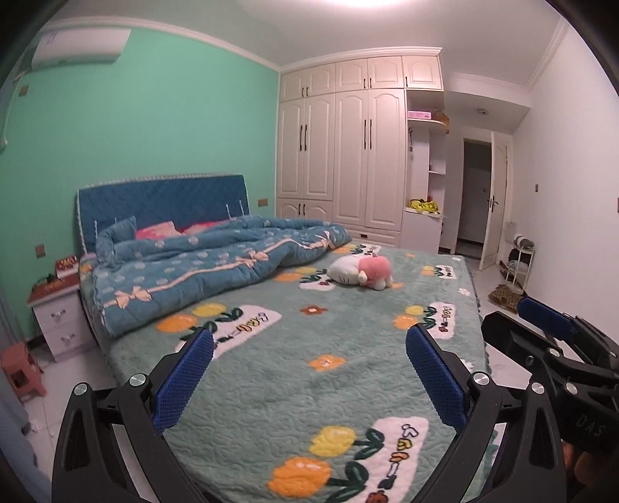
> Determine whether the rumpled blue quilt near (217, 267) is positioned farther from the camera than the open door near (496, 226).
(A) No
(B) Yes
A
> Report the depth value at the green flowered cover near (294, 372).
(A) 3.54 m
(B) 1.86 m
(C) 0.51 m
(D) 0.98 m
C
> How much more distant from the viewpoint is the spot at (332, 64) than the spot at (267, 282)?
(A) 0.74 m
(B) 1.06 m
B
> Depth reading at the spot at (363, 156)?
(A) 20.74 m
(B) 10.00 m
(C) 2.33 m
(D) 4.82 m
C
